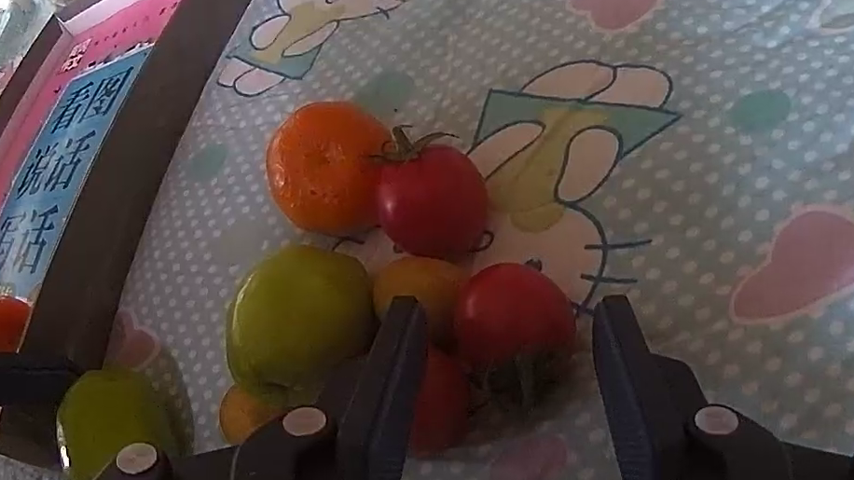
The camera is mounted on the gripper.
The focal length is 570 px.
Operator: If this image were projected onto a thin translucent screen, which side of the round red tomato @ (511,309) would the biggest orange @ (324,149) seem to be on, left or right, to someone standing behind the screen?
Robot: Right
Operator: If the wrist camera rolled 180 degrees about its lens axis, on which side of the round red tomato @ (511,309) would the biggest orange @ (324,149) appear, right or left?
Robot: Right
